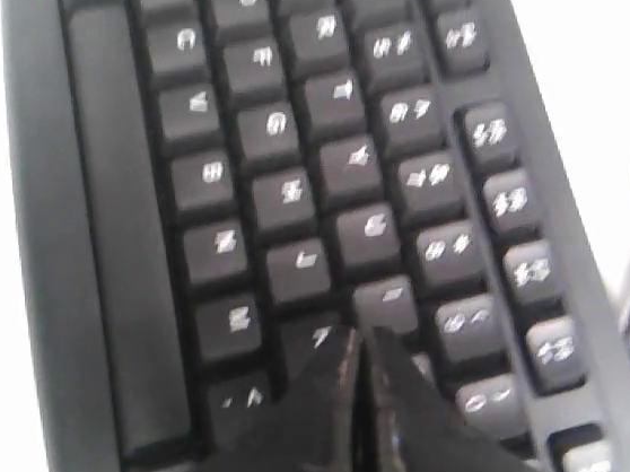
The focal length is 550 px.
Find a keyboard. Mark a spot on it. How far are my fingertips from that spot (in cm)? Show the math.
Where the fingertips would meet: pixel (361, 396), depth ≈ 12.0 cm
Keyboard: pixel (278, 195), depth ≈ 14.4 cm
Ahead = object depth - fingertip depth = 14.4 - 12.0 = 2.4 cm
Right of the fingertips ≈ -2.1 cm
Down from the fingertips ≈ -4.5 cm
Total distance = sqrt(ahead^2 + right^2 + down^2) = sqrt(2.4^2 + (-2.1)^2 + (-4.5)^2) = 5.5 cm
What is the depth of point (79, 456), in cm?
13.1
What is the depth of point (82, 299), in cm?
13.9
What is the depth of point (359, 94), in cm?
15.1
